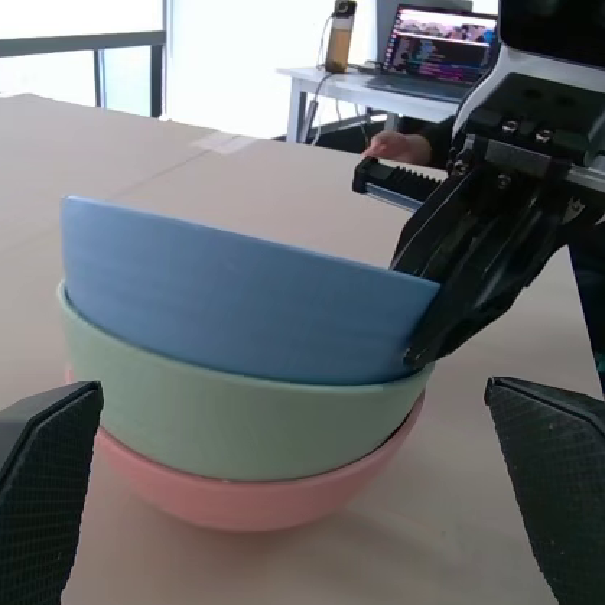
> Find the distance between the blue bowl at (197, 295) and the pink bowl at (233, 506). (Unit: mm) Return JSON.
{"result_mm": 73}
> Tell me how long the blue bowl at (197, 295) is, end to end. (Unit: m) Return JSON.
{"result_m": 0.106}
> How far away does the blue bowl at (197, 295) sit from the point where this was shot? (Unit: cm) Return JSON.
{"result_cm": 14.8}
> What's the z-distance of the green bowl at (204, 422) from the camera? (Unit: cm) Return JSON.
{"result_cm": 16.5}
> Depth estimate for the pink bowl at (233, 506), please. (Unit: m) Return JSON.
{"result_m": 0.181}
